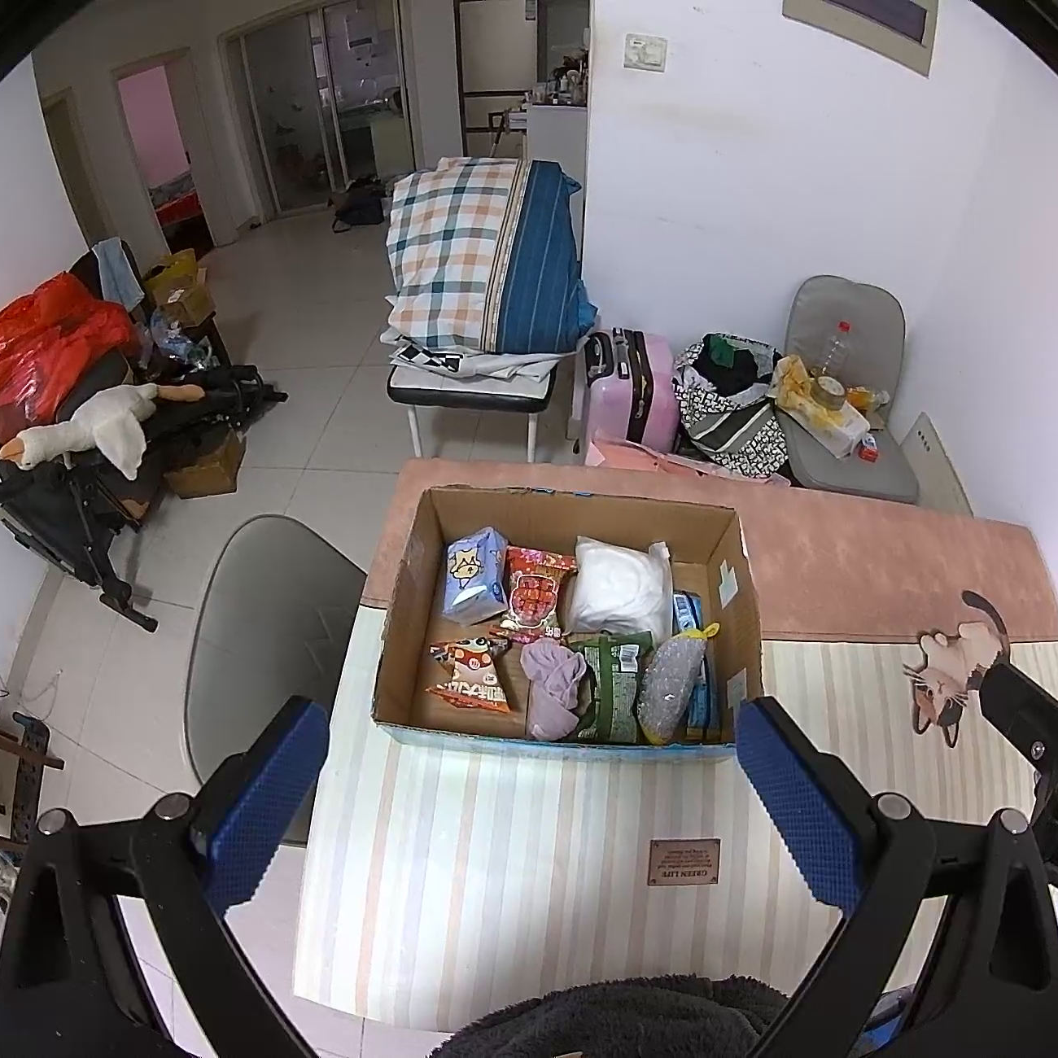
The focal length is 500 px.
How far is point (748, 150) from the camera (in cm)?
79.2
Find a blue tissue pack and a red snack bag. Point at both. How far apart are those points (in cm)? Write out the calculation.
Blue tissue pack: pixel (473, 570), depth ~ 54.5 cm
Red snack bag: pixel (535, 574), depth ~ 54.8 cm
Difference across the image ~ 6.9 cm
Depth difference = 54.8 - 54.5 = 0.3 cm
Total distance = sqrt(difference across the image**2 + depth difference**2) = sqrt(6.9**2 + 0.3**2) = 6.9 cm
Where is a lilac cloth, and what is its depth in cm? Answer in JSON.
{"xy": [554, 670], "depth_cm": 47.5}
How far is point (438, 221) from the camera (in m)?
1.072
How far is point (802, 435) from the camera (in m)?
1.143
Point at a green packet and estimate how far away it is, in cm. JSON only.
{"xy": [617, 659], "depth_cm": 47.7}
